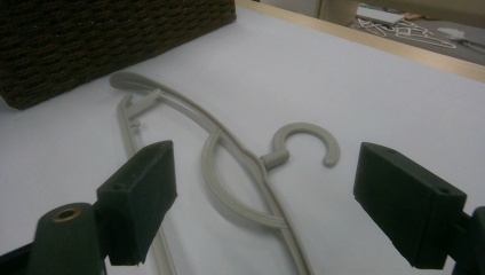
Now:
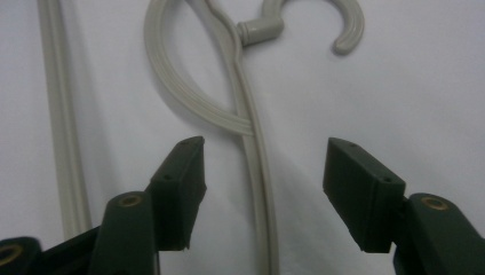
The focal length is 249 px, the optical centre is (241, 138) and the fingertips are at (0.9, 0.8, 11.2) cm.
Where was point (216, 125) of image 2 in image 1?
[261, 224]
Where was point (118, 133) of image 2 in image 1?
[191, 240]
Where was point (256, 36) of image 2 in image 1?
[274, 162]
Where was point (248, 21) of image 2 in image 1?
[266, 154]
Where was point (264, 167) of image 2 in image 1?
[301, 248]
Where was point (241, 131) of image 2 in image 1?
[279, 225]
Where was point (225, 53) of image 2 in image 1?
[257, 175]
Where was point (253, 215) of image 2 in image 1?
out of view
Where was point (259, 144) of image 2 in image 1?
[294, 233]
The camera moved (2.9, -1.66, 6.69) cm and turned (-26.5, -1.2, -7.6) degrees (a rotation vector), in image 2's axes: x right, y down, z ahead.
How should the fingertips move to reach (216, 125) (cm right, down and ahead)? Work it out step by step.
In image 1: (261, 224)
Lens distortion: small
With the camera's turn undone = (261, 224) rotated by (26.5, 1.2, 7.6) degrees = (262, 108)
Disparity in x = 262 − 216 = 46 px
Pixels from centre = 262 − 241 = 21 px
Depth = (focal length × move right − pixels from centre × move ahead) ÷ disparity = (249 × 2.9 − 21 × 6.69) ÷ 46 = (722.1 − 140.49) ÷ 46 = 581.61 ÷ 46 = 12.6 cm
Right of the camera = (x − centre x) × depth ÷ focal length = (216 − 241) × 12.6 ÷ 249 = -1.3 cm
Down from the camera = (y − centre y) × depth ÷ focal length = (125 − 138) × 12.6 ÷ 249 = -0.7 cm
Offset = (right, down, depth) − fingertips = (-1.3, -0.7, 12.6) − (0.9, 0.8, 11.2) = (-2.2, -1.5, 1.4) cm
Is that point where the fingertips would close? no
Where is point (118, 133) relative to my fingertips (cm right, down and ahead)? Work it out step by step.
In image 1: (191, 240)
Lens distortion: small
With the camera's turn undone = (191, 240) rotated by (26.5, 1.2, 7.6) degrees = (195, 113)
Disparity in x = 195 − 118 = 77 px
Pixels from centre = 195 − 241 = -46 px
Depth = (focal length × move right − pixels from centre × move ahead) ÷ disparity = (249 × 2.9 − (-46) × 6.69) ÷ 77 = (722.1 − (-307.74)) ÷ 77 = 1029.84 ÷ 77 = 13.4 cm
Right of the camera = (x − centre x) × depth ÷ focal length = (118 − 241) × 13.4 ÷ 249 = -6.6 cm
Down from the camera = (y − centre y) × depth ÷ focal length = (133 − 138) × 13.4 ÷ 249 = -0.3 cm
Offset = (right, down, depth) − fingertips = (-6.6, -0.3, 13.4) − (0.9, 0.8, 11.2) = (-7.5, -1.1, 2.2) cm
Is that point where the fingertips would close? no
